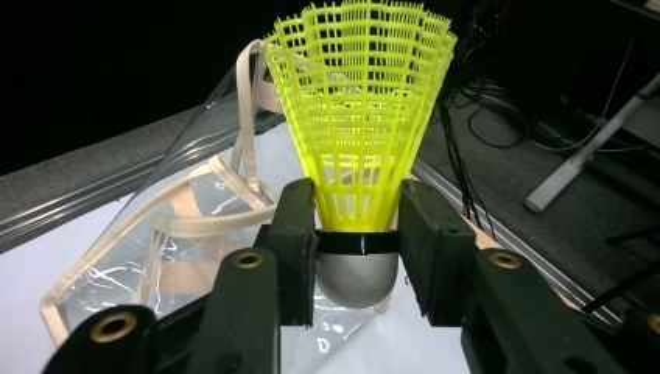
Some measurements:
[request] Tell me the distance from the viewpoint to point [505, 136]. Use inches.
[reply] roughly 61.2 inches
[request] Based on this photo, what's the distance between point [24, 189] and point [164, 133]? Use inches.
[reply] roughly 19.6 inches
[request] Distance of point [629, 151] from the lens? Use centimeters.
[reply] roughly 155.8 centimeters
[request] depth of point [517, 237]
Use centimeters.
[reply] roughly 120.4 centimeters
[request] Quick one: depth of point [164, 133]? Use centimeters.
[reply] roughly 139.9 centimeters
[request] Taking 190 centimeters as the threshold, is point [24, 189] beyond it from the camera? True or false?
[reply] false
